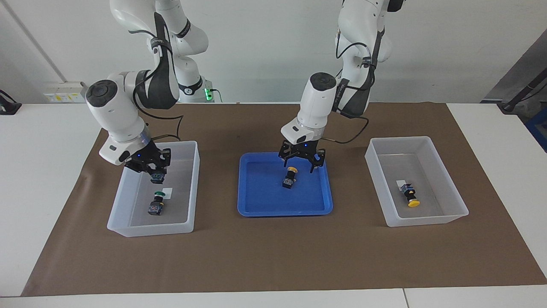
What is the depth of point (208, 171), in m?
1.016
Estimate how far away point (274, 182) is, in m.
0.992
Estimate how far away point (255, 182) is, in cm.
99.1
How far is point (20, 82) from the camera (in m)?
1.823
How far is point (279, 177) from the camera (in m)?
1.005
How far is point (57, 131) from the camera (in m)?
1.109
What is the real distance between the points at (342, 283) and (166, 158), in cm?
65.5
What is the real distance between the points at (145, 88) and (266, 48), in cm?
121.6
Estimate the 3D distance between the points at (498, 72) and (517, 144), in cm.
114.7
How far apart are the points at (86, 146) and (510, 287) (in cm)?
157.9
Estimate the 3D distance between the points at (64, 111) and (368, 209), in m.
1.358
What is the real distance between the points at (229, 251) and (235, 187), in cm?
23.1
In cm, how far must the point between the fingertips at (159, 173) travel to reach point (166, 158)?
10.2
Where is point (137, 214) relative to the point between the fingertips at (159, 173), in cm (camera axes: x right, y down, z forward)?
-9.0, 14.7, 3.8
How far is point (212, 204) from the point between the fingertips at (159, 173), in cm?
21.0
